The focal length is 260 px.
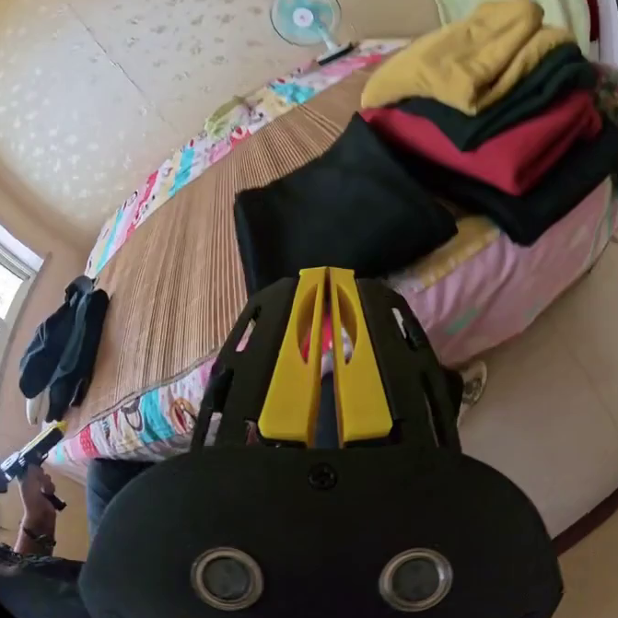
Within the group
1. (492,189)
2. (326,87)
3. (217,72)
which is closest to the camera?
(492,189)

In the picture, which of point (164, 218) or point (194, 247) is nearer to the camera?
point (194, 247)

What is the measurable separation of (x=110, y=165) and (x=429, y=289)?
216.7 centimetres

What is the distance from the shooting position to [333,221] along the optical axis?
1.089ft

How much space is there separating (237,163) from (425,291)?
822mm

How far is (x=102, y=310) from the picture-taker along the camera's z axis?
807 mm

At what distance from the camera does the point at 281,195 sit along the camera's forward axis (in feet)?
1.456

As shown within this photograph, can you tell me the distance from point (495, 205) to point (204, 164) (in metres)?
1.187

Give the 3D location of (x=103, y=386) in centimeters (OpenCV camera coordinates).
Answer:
(-59.9, 24.1, 60.8)

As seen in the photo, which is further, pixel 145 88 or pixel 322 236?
pixel 145 88

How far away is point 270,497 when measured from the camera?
46mm

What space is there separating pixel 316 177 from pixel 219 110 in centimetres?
134.8

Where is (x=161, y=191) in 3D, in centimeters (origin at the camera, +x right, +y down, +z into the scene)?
(-79.8, -60.3, 116.0)

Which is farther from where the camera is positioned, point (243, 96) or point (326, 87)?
point (243, 96)

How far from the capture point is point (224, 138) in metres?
1.097

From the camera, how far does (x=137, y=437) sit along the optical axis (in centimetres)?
47.5

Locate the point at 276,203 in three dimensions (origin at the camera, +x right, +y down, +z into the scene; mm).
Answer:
(-60, -188, 436)

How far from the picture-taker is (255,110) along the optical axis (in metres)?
1.117

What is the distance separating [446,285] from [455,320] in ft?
0.180

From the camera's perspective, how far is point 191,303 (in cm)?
54.5

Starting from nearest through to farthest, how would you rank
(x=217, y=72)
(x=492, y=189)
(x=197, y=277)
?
(x=492, y=189)
(x=197, y=277)
(x=217, y=72)

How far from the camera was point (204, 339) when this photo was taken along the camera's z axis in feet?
1.538

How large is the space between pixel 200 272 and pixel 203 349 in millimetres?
217
